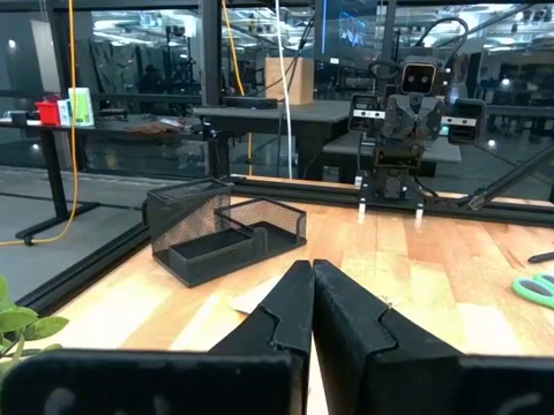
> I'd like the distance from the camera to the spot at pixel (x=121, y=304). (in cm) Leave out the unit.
41.8
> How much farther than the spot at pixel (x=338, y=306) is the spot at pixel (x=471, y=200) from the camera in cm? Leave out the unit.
61.9
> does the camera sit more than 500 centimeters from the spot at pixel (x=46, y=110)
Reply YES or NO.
NO
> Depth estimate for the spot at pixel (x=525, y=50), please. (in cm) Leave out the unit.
319.1
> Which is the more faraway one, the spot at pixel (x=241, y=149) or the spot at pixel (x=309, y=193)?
spot at pixel (x=241, y=149)
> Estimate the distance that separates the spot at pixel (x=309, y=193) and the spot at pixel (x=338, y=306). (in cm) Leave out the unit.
71.8
